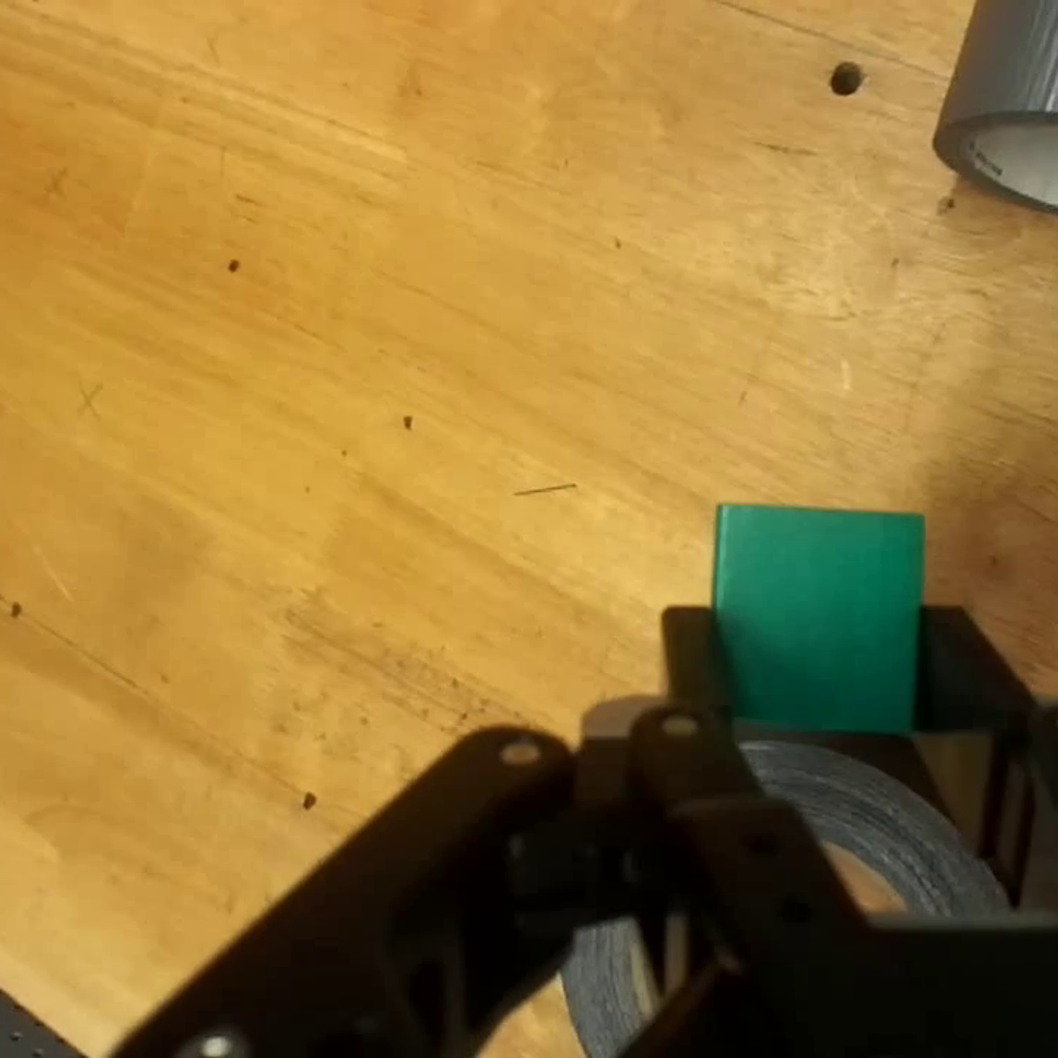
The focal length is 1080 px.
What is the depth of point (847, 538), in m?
0.167
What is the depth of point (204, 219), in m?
0.401
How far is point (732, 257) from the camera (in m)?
0.337
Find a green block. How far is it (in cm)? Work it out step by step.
Pixel: (813, 567)
Edge pixels: (810, 729), (821, 511)
Apparent span = √((821 - 810)² + (729 - 511)²) = 218 px
Real span ≈ 3.4 cm
Distance from the camera = focal length · real span / apparent span = 1080 · 3.4 / 218 = 16.8 cm
